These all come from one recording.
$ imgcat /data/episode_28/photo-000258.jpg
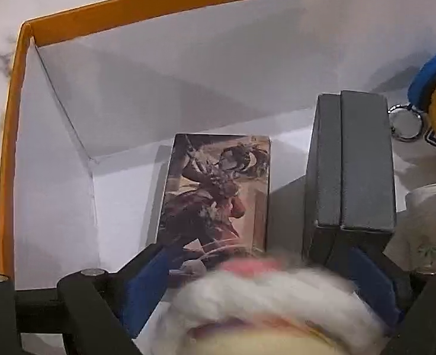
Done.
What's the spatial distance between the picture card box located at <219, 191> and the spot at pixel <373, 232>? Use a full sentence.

Going straight from the picture card box located at <219, 191> to the spot at pixel <373, 232> covers 9.4 cm.

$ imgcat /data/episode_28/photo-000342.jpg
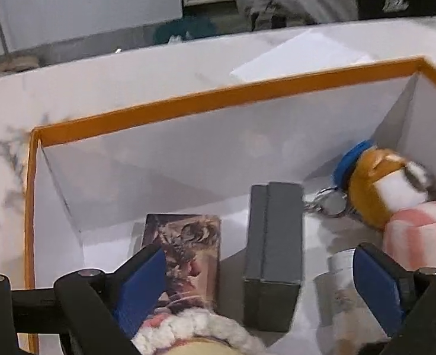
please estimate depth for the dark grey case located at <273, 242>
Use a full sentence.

The dark grey case located at <273, 242> sits 25.6 cm from the camera.

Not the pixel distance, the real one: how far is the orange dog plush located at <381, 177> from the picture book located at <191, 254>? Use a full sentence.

The vector from the orange dog plush located at <381, 177> to the picture book located at <191, 254> has a length of 14.5 cm.

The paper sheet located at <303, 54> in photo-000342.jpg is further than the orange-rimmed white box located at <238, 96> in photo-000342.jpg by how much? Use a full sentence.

Along the viewing axis, the paper sheet located at <303, 54> in photo-000342.jpg lies beyond the orange-rimmed white box located at <238, 96> in photo-000342.jpg by 22.4 cm.

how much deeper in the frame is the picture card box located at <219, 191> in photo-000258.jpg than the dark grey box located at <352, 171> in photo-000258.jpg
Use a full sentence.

How much farther the picture card box located at <219, 191> in photo-000258.jpg is than the dark grey box located at <352, 171> in photo-000258.jpg from the camera: 5.6 cm.

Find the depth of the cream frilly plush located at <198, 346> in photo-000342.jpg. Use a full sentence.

The scene depth at the cream frilly plush located at <198, 346> in photo-000342.jpg is 18.7 cm.

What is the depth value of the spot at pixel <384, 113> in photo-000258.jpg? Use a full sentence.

The estimated depth of the spot at pixel <384, 113> in photo-000258.jpg from the camera is 19.5 cm.

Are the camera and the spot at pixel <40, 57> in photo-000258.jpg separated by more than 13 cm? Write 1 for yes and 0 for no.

1

